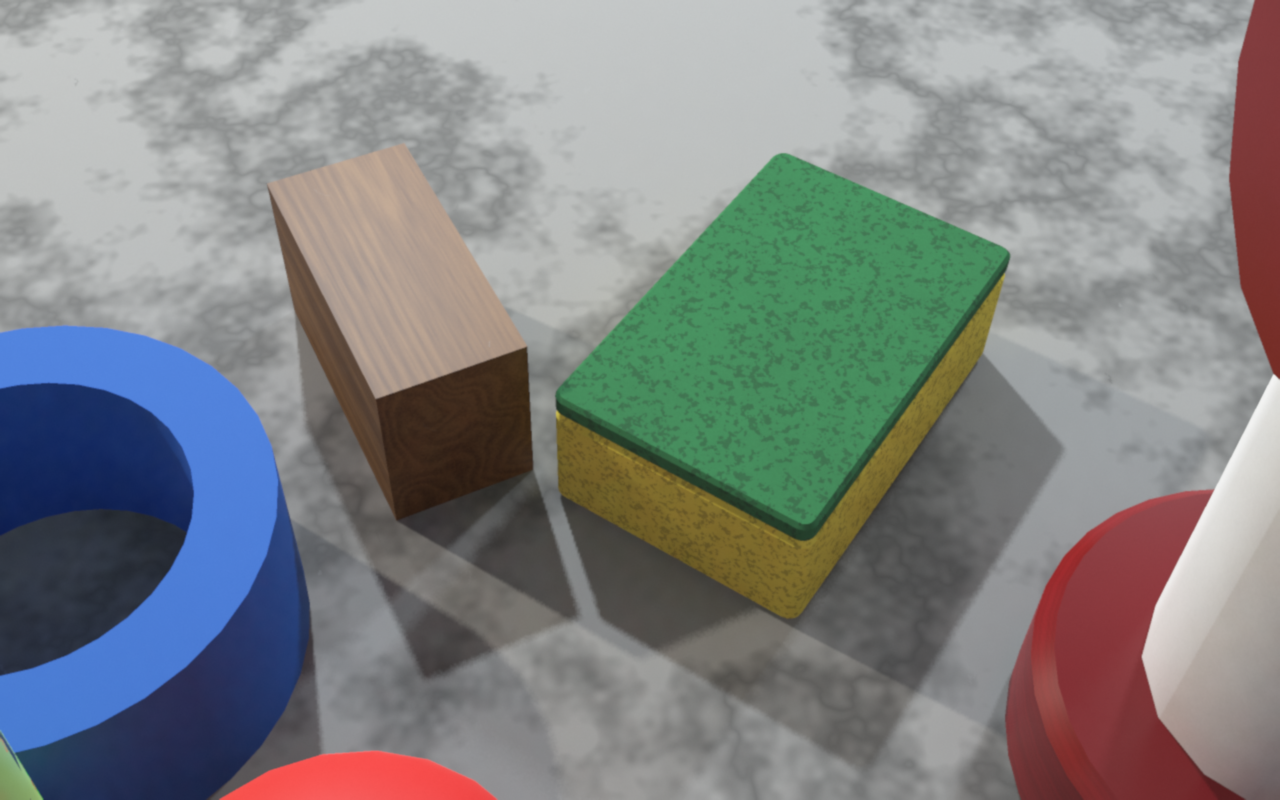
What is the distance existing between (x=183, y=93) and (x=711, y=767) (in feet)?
0.926

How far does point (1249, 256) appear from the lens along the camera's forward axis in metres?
0.236

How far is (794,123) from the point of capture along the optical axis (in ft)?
1.588

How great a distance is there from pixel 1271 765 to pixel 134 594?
0.253 metres

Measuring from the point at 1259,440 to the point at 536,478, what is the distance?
7.27 inches

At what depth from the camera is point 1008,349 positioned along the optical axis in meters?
0.423

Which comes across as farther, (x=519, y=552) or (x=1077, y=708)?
(x=519, y=552)

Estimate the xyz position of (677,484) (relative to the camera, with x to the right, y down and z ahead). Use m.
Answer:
(0.009, 0.019, 0.352)

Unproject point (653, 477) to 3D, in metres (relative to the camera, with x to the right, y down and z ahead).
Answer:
(0.003, 0.018, 0.355)

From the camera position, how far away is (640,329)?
0.372 m

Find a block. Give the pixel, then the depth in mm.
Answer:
(405, 329), 360 mm

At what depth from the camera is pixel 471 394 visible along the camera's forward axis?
0.360 metres

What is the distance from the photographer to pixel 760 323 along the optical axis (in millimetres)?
374

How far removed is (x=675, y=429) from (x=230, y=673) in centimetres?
11.1

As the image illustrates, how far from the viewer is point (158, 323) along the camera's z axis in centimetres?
42.3

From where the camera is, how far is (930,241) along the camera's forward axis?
39.4 centimetres

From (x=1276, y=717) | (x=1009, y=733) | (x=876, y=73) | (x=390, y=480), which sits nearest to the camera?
(x=1276, y=717)

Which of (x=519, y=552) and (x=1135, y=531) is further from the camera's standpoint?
(x=519, y=552)
